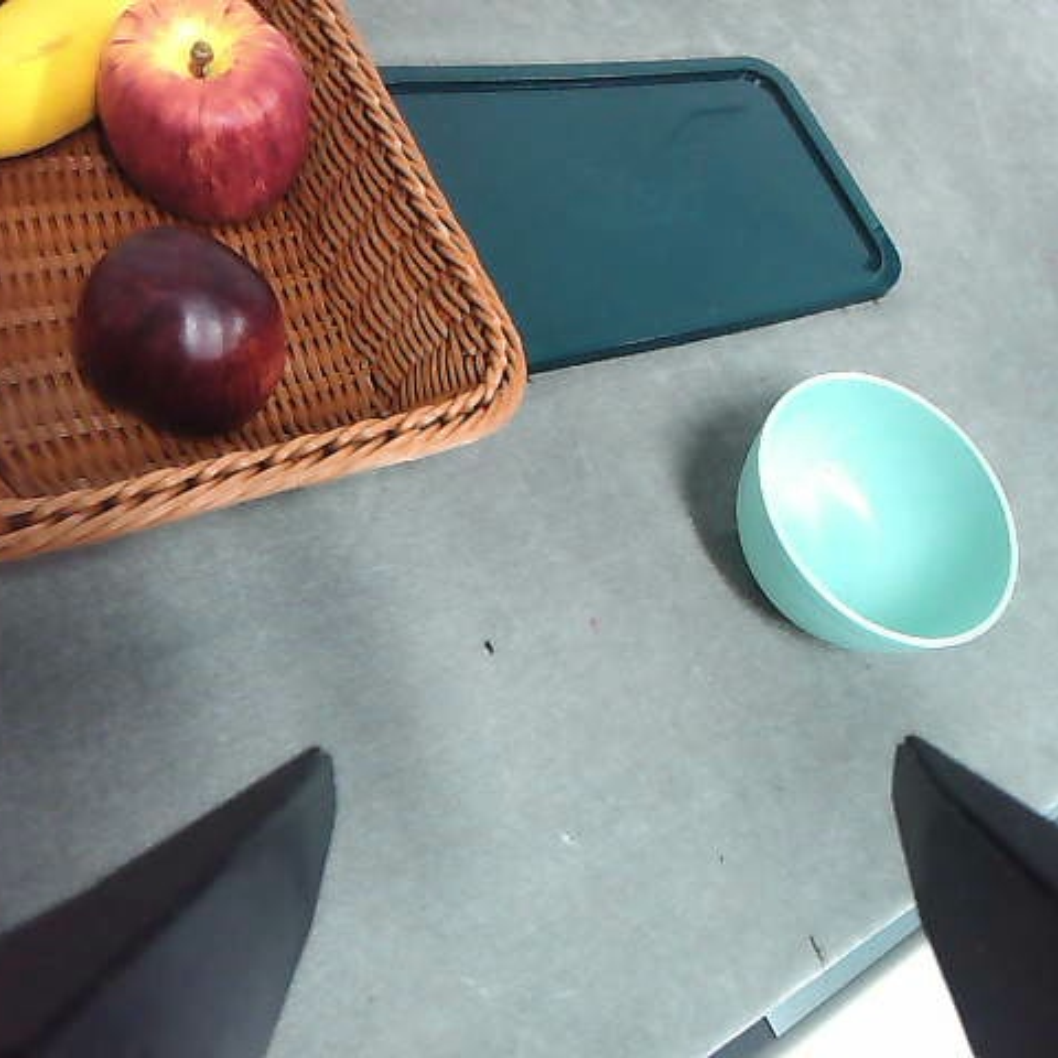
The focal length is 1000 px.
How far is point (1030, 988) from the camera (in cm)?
9.0
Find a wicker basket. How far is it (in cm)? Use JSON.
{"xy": [415, 375], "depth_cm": 36.7}
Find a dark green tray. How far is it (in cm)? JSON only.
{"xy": [635, 203], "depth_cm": 48.8}
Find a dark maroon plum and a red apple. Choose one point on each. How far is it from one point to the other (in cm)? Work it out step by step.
Dark maroon plum: pixel (179, 329), depth ~ 29.6 cm
Red apple: pixel (201, 104), depth ~ 32.6 cm
Difference in the image plane ~ 7.9 cm
Depth difference = 32.6 - 29.6 = 3.0 cm
Straight-line distance = sqrt(difference in the image plane**2 + depth difference**2) = sqrt(7.9**2 + 3.0**2) = 8.5 cm
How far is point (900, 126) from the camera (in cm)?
61.2
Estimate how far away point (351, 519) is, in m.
0.362
